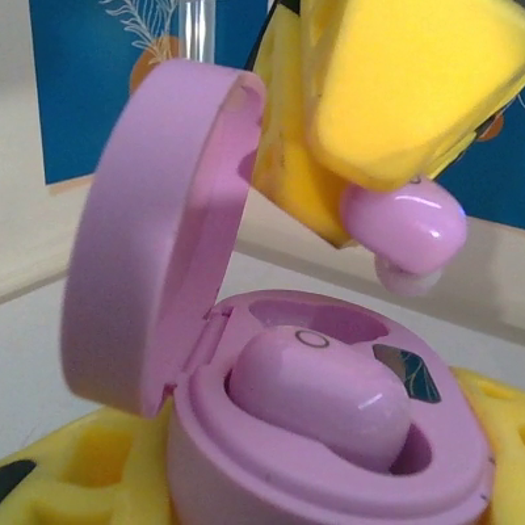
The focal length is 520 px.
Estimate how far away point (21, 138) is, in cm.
62.9
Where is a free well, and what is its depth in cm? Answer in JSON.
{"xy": [322, 314], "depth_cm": 10.0}
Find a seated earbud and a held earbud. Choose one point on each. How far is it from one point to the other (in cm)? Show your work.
Seated earbud: at (315, 394), depth ≈ 6.8 cm
Held earbud: at (407, 230), depth ≈ 8.0 cm
Difference in the image plane ≈ 2.6 cm
Depth difference = 8.0 − 6.8 = 1.2 cm
Distance = √(difference in the image plane² + depth difference²) = √(2.6² + 1.2²) = 2.9 cm
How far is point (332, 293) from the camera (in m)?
0.733
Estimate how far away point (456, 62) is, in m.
0.075
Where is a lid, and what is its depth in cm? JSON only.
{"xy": [151, 250], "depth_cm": 6.2}
